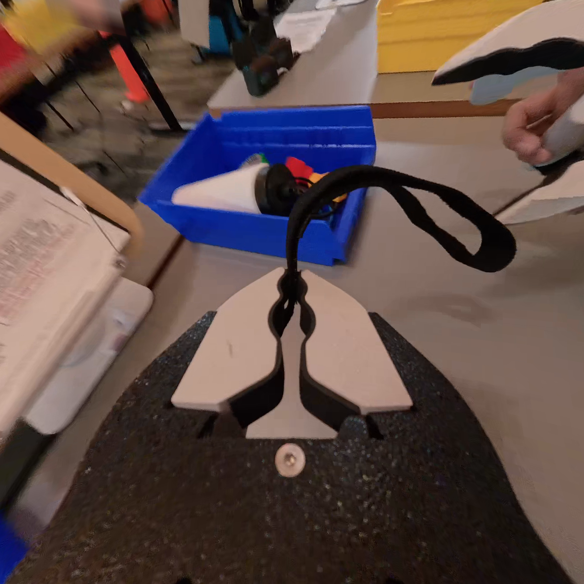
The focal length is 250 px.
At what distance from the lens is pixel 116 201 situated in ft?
1.016

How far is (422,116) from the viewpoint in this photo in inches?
18.59

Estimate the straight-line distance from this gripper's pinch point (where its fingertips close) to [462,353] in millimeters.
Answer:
233

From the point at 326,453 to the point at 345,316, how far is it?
50 millimetres

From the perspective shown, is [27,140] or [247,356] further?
[27,140]

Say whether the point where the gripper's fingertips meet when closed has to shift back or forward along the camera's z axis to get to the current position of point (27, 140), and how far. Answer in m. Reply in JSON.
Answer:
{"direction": "forward", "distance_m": 0.113}

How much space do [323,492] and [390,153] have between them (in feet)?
1.666

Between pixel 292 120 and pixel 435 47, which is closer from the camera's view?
pixel 292 120

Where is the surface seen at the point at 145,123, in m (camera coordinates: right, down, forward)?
(-1.404, -1.607, 2.343)

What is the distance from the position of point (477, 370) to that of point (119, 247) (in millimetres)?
427

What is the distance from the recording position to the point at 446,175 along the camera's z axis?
0.382 m

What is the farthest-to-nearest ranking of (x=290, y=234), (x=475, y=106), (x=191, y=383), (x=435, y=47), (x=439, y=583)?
(x=435, y=47), (x=475, y=106), (x=290, y=234), (x=191, y=383), (x=439, y=583)

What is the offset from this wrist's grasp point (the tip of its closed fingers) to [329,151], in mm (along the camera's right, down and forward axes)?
(62, -219, 257)

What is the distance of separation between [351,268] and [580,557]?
31.0cm

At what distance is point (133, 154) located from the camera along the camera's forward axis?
82.80 inches

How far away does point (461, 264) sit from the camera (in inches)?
12.20

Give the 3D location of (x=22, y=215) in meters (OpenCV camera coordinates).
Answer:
(-0.273, -0.078, 0.248)

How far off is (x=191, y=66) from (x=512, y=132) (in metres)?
3.778

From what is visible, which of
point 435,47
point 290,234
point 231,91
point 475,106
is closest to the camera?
point 290,234

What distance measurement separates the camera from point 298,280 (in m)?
0.120

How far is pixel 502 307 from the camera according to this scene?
0.905ft

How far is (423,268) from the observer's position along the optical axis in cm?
31.9

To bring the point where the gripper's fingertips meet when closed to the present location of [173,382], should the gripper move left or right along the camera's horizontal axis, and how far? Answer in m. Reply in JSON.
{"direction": "left", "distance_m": 0.032}

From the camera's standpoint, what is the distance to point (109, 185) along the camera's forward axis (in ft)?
6.372

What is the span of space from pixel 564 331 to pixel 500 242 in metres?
0.195

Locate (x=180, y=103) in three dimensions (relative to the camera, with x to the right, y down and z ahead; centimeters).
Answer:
(-108.5, -182.8, 237.7)

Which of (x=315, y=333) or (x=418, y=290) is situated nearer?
(x=315, y=333)
